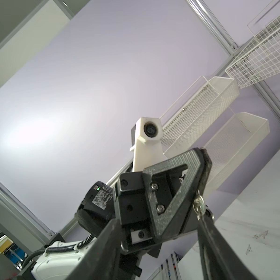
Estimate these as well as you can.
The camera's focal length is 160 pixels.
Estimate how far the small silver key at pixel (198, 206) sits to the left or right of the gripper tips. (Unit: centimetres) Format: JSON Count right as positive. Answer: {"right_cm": 3.4}
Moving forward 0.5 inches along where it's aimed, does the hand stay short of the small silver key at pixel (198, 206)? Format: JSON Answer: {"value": true}
